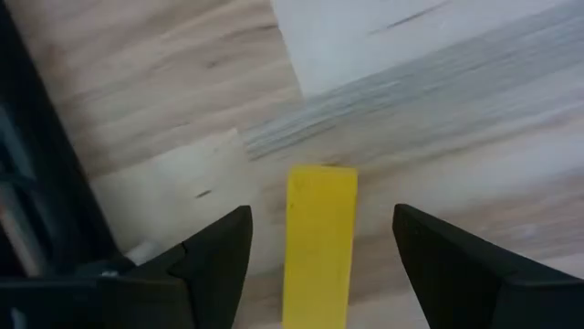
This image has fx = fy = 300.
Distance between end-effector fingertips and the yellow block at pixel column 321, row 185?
Roughly 1.3 cm
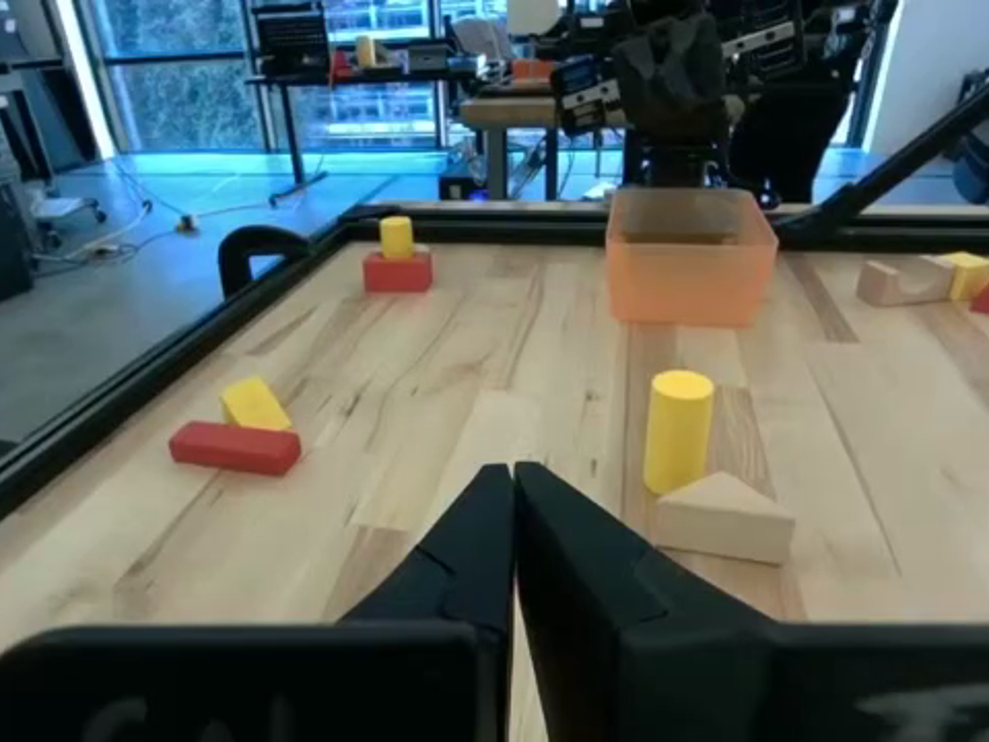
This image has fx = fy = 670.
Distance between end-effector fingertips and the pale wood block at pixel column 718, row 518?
Roughly 22.5 cm
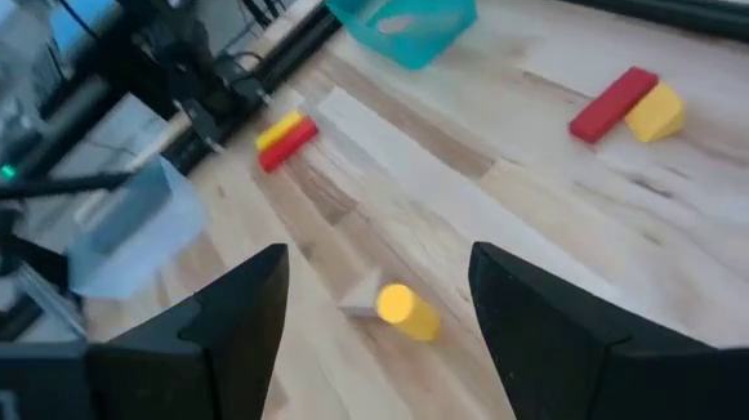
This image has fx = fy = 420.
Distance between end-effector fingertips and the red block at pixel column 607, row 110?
Roughly 34.2 cm
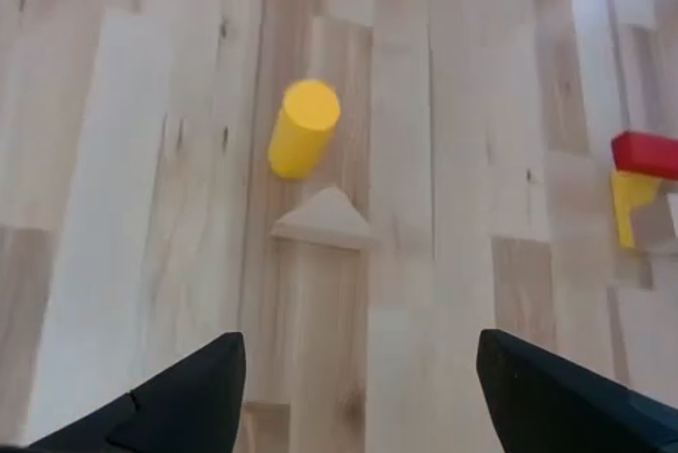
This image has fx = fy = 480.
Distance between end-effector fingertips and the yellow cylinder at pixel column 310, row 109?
Roughly 16.8 cm
